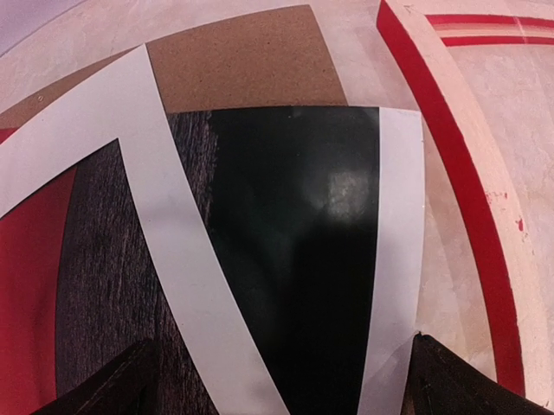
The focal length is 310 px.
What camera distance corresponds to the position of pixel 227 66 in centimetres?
13.0

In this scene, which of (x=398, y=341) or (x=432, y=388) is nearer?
(x=432, y=388)

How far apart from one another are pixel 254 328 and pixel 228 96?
95 millimetres

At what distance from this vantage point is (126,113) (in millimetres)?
128

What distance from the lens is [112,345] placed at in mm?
106

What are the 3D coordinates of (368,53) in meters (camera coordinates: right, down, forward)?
(0.043, -0.074, 0.129)

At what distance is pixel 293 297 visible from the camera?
0.103 m

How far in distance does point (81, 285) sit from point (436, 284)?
0.147 m

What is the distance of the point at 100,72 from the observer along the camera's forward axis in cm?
13.8

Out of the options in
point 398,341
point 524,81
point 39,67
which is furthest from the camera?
point 39,67

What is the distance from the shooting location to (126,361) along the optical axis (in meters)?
0.076

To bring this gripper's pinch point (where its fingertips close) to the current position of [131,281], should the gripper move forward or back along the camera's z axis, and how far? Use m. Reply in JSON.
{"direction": "forward", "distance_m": 0.018}

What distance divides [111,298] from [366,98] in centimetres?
13.7

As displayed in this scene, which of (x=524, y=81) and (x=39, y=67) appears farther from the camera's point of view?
(x=39, y=67)

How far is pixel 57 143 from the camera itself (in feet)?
0.426

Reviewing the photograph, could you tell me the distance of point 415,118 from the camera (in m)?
0.111

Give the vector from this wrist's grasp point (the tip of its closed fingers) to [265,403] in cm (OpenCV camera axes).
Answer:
(-0.6, 2.1, 0.2)

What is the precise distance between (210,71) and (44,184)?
0.103 m

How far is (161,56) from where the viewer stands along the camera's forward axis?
136 mm

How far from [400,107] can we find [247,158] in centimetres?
7.0

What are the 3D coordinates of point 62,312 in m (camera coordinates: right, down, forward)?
(-0.099, 0.048, 0.111)

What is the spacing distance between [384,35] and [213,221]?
0.392 ft

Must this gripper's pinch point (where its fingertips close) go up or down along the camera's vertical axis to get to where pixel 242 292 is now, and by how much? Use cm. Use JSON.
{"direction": "up", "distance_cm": 2.1}

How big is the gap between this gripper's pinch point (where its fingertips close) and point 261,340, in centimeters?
1.1

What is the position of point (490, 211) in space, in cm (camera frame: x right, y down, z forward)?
(7.5, 0.1, 9.0)

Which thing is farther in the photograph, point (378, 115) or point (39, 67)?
point (39, 67)

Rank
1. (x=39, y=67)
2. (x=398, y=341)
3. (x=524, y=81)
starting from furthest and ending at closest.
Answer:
(x=39, y=67) → (x=524, y=81) → (x=398, y=341)
